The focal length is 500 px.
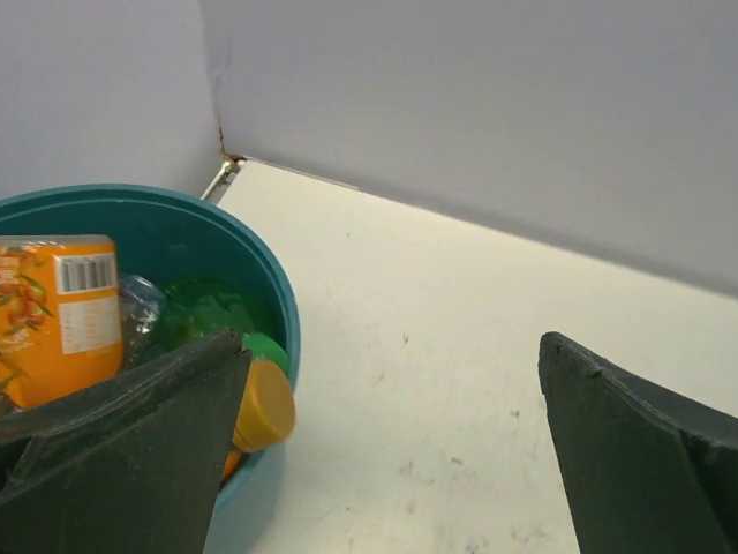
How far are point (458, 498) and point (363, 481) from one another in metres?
0.098

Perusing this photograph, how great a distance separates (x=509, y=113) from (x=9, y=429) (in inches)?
23.89

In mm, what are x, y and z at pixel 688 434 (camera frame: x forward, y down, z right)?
(70, 23, 47)

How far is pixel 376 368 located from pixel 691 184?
452mm

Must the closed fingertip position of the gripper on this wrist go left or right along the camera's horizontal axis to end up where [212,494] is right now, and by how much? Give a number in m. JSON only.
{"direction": "left", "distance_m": 0.046}

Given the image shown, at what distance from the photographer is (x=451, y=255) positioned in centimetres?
69.7

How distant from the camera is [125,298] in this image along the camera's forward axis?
1.007 ft

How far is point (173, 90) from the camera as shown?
0.611 metres

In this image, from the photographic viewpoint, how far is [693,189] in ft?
1.953

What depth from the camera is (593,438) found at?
0.101 m

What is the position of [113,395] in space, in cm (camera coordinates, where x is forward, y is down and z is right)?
(9.5, 2.2, -4.7)

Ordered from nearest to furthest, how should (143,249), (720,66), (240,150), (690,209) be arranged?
(143,249)
(720,66)
(690,209)
(240,150)

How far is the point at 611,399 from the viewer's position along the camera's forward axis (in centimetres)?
9.1

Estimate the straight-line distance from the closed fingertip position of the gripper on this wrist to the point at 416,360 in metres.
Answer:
0.454

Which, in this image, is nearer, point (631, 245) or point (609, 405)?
point (609, 405)

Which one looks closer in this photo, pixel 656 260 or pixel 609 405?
pixel 609 405

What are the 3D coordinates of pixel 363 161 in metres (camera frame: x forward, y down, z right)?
(0.722, -0.166, -0.006)

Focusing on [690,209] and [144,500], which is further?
[690,209]

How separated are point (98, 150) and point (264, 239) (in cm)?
22.5

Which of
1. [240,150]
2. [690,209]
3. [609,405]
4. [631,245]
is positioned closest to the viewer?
[609,405]

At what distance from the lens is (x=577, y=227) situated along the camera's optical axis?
69.7 centimetres

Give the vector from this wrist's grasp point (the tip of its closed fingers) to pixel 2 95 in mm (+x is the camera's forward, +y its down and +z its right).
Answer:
(244, -155, -279)

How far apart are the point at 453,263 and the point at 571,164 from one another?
0.201 meters

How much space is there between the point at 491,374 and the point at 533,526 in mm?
170

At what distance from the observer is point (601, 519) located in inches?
3.80

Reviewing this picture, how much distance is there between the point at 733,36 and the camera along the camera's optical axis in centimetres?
46.0

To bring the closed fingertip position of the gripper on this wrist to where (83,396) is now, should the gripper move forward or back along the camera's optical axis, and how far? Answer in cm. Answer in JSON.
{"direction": "back", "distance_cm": 5.3}
